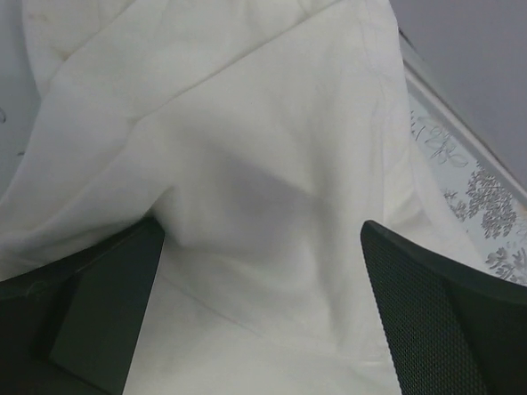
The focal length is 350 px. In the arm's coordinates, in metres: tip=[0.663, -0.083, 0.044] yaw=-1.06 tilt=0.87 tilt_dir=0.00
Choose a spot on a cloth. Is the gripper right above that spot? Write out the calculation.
Cloth: at (228, 103)
Spot straight below the gripper: (243, 219)
Gap right in the picture ≈ -0.007 m
Gap up in the picture ≈ 0.052 m
Picture right, in the arm's axes = (cos(yaw), sin(yaw)) = (cos(-1.06), sin(-1.06)) = (0.489, -0.872)
Picture up, in the arm's axes = (-sin(yaw), cos(yaw)) = (0.872, 0.489)
Move = gap right · picture right + gap up · picture up = -0.007 · (0.489, -0.872) + 0.052 · (0.872, 0.489) = (0.042, 0.032) m
Goal = tip + move = (0.663, -0.083) + (0.042, 0.032) = (0.705, -0.051) m
Distance to move = √(0.042² + 0.032²) = 0.053 m
Lined up (within 0.02 m)? 0.053 ≥ 0.02, so no
